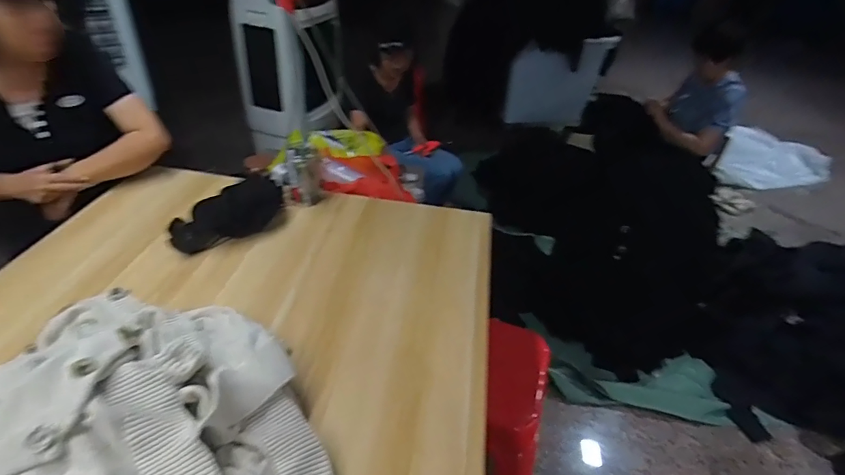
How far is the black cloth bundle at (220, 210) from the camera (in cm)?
105.8
